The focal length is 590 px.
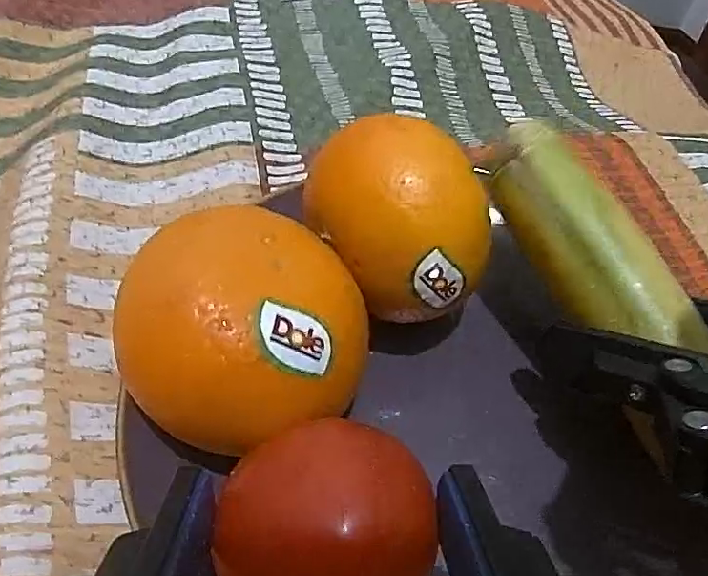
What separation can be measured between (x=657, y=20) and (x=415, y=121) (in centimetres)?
212.9

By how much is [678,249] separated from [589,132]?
86mm

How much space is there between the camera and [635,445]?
0.166 meters

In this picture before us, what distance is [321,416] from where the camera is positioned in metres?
0.136

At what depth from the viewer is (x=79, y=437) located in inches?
5.73

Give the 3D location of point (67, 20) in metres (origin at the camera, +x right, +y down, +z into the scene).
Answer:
(-0.152, -0.148, 0.267)

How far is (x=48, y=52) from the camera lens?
0.254 m

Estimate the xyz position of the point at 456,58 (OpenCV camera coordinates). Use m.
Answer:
(0.057, -0.127, 0.303)

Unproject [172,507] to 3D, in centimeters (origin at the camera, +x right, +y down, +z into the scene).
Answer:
(-3.3, 3.9, 9.7)

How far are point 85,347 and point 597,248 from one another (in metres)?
0.153

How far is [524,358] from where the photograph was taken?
0.188 metres

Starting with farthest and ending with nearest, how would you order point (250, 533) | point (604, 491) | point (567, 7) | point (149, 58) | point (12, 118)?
point (567, 7) → point (149, 58) → point (12, 118) → point (604, 491) → point (250, 533)

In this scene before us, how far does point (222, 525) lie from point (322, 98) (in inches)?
8.20

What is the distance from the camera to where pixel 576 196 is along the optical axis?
6.27 inches

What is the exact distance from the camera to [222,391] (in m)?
0.125

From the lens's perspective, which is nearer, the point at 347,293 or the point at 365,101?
the point at 347,293

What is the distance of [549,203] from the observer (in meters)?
0.162

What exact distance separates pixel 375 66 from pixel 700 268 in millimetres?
185

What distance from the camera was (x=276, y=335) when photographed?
5.00 inches

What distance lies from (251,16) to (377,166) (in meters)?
0.188

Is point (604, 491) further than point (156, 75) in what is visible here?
No

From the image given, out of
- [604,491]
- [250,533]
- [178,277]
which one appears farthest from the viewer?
[604,491]

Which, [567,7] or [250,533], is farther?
[567,7]
